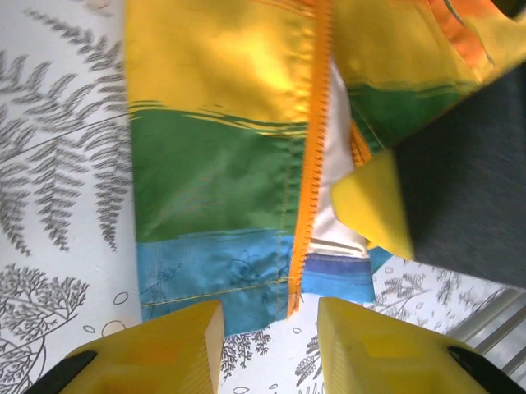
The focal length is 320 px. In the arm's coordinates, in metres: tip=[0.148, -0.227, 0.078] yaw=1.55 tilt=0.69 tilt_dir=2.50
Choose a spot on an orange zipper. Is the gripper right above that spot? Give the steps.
Orange zipper: at (310, 148)
Where the gripper would land: (218, 286)
Gap right in the picture ≈ 0.043 m
Gap up in the picture ≈ 0.063 m
Picture right, in the arm's axes = (cos(yaw), sin(yaw)) = (cos(1.55), sin(1.55)) = (0.021, 1.000)
Picture up, in the arm's axes = (-sin(yaw), cos(yaw)) = (-1.000, 0.021)
Move = gap right × picture right + gap up × picture up = 0.043 × (0.021, 1.000) + 0.063 × (-1.000, 0.021) = (-0.062, 0.044) m
Target = tip + move = (0.148, -0.227) + (-0.062, 0.044) = (0.086, -0.183) m
Length of the move = √((-0.062)² + 0.044²) = 0.076 m
Lined up (within 0.02 m)? 0.076 ≥ 0.02, so no
